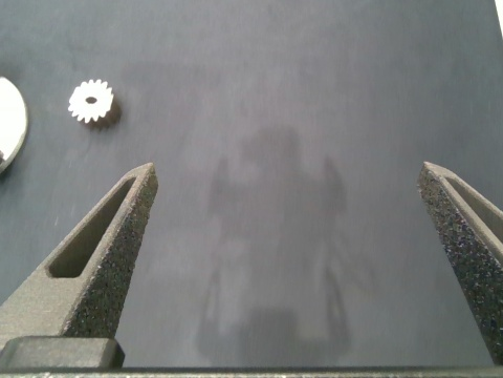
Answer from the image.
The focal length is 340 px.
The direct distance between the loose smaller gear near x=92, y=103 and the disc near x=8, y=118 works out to 94mm.
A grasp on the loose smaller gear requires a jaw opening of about 42mm.
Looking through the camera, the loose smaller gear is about 340mm away.
